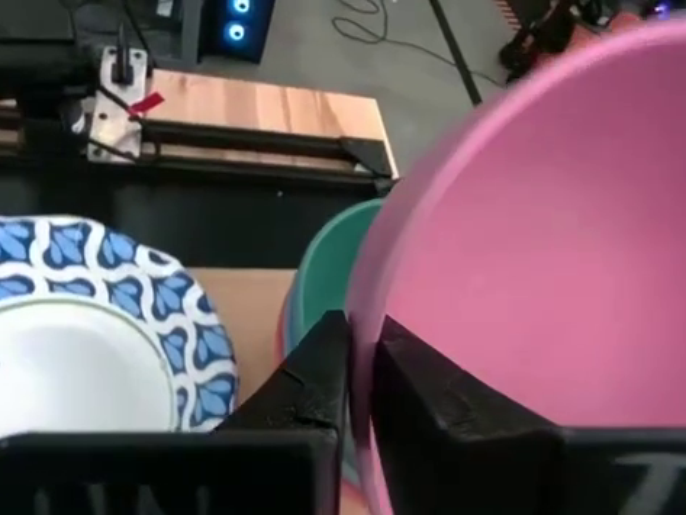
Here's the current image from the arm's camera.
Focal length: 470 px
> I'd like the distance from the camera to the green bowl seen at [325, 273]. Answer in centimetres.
21.9 cm
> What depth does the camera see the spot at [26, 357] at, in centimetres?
23.0 cm
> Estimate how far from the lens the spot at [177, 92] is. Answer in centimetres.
60.0 cm
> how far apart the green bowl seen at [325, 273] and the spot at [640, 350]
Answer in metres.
0.124 m
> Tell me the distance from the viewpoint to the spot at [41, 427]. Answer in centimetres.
22.0 cm
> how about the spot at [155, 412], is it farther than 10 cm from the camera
yes
